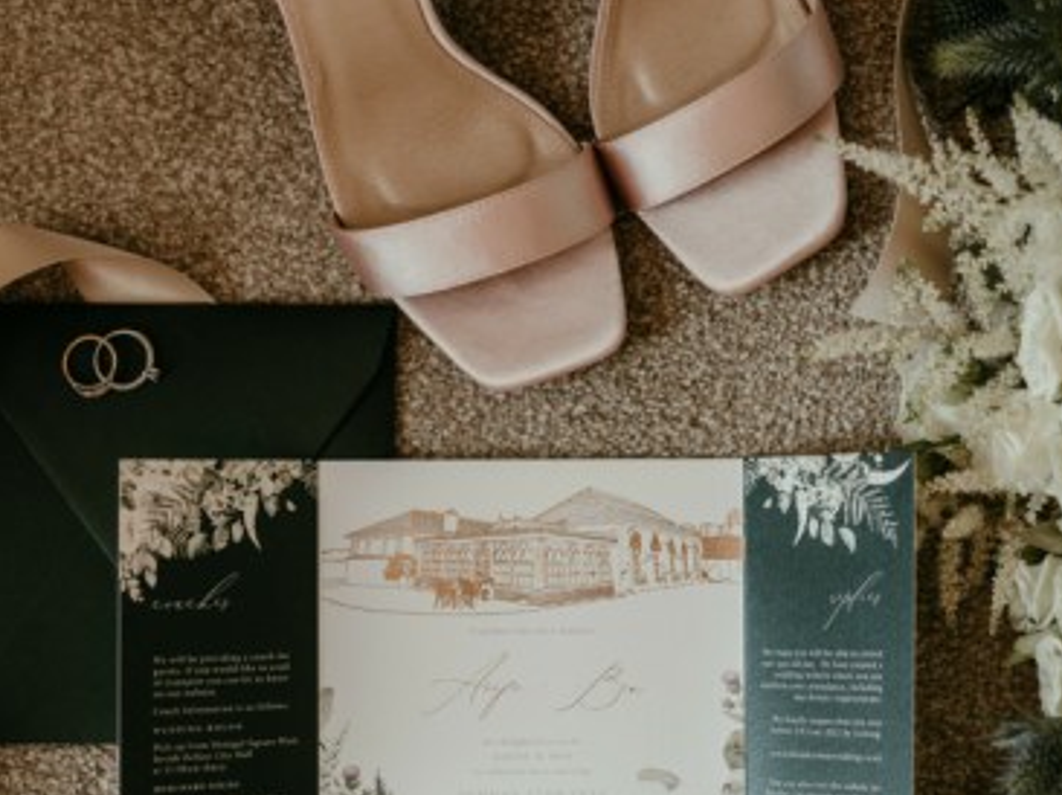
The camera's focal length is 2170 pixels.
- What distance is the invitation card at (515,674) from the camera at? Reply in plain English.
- Roughly 77.4cm from the viewpoint.
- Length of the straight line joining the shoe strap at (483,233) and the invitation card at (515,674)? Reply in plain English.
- Straight line: 15.6cm.
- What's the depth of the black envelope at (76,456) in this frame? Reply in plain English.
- The camera is 76.6cm from the black envelope at (76,456).
